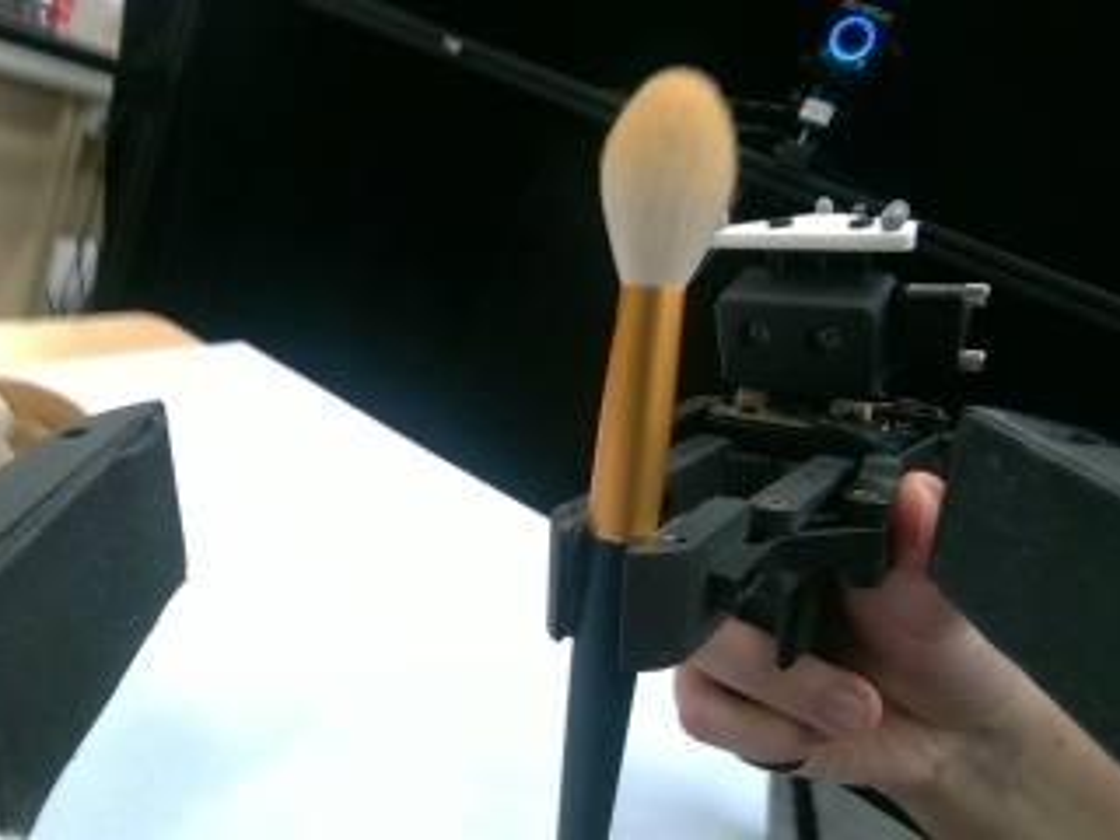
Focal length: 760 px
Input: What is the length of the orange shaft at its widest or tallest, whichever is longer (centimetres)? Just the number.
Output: 4.5
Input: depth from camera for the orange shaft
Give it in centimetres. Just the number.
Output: 13.5
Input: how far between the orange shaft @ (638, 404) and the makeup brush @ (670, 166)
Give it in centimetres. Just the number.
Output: 4.1
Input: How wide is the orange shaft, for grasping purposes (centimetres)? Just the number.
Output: 1.2
